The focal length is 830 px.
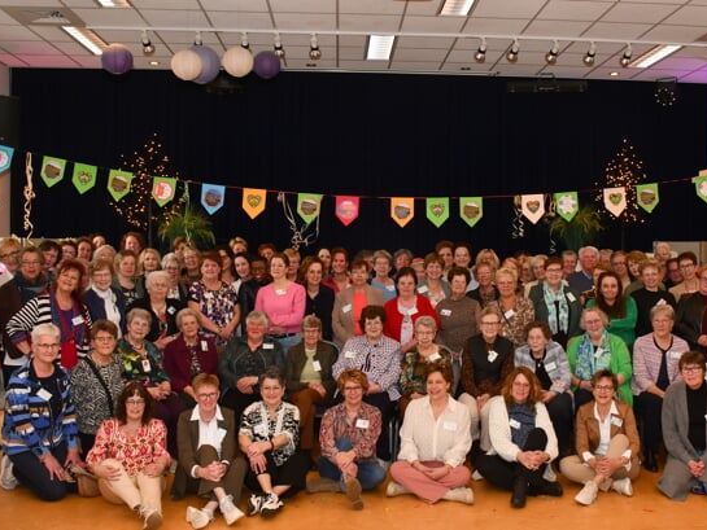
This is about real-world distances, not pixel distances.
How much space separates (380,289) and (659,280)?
2.14 meters

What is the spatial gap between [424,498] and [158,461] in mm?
1562

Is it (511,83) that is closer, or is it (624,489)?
(624,489)

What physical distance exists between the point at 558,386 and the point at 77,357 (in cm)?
318

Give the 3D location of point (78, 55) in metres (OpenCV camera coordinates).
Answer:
(-3.08, -2.36, 9.54)

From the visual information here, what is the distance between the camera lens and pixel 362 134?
1075 centimetres

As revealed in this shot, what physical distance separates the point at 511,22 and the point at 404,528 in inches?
200

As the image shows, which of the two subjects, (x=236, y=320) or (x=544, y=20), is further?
(x=544, y=20)

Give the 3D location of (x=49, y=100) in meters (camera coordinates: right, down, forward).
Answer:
(-3.74, -2.03, 10.49)

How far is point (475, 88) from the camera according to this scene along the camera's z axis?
10.7m

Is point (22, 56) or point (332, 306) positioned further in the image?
point (22, 56)

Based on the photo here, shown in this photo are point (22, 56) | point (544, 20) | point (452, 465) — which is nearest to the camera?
point (452, 465)

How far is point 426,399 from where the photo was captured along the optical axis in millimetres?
5202

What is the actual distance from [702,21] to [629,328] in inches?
133

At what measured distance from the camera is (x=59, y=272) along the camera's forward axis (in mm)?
5579

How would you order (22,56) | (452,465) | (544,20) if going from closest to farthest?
(452,465) < (544,20) < (22,56)

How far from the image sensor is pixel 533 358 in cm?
556

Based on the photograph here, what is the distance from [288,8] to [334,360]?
340 centimetres

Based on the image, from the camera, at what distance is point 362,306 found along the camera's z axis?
6.26 meters

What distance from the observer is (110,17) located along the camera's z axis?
7.74 meters

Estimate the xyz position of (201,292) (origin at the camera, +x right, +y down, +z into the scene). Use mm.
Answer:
(-1113, 200, 6193)

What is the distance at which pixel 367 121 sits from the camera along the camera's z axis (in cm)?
1072

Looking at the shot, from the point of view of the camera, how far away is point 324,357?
5733 mm
